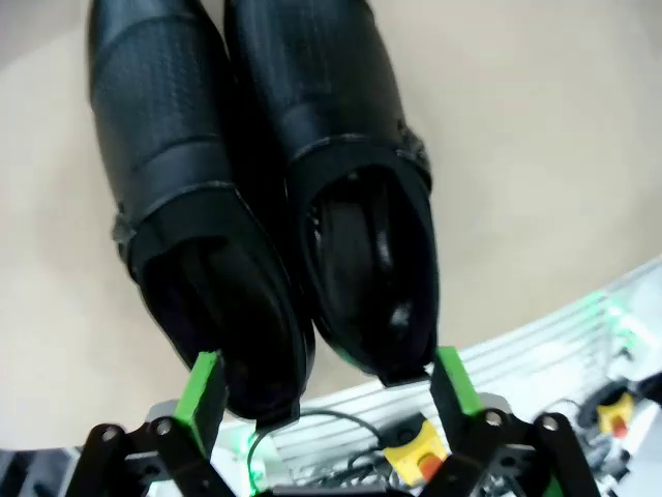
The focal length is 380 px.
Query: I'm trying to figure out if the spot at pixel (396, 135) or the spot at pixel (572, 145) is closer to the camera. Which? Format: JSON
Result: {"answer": "spot at pixel (396, 135)"}
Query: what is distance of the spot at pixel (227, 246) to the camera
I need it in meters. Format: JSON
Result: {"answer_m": 0.138}
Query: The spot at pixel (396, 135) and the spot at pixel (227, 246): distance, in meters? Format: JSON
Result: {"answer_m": 0.082}
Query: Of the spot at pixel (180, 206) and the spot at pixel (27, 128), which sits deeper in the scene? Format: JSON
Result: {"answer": "spot at pixel (27, 128)"}
